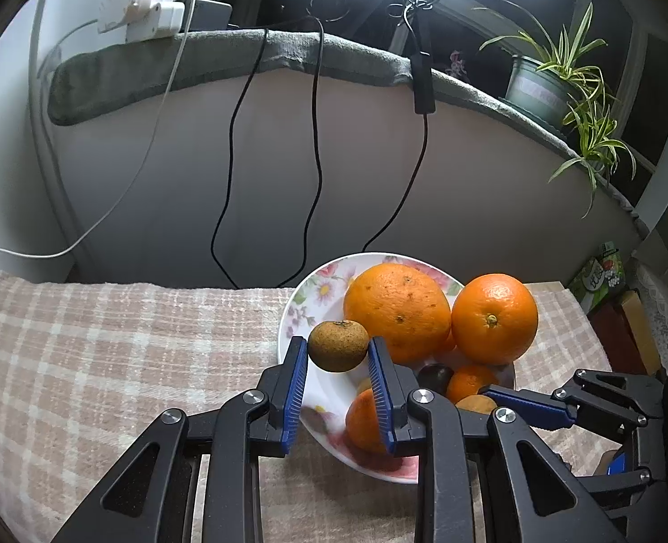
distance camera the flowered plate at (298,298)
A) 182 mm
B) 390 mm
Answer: A)
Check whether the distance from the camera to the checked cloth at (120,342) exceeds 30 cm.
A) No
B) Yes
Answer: A)
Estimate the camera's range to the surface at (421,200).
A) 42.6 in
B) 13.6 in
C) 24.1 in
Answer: B)
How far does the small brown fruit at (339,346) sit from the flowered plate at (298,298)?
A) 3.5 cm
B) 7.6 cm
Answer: B)
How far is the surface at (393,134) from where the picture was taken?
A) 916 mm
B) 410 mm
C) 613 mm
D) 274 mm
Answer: D)
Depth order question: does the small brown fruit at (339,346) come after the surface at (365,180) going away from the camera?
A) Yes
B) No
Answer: B)
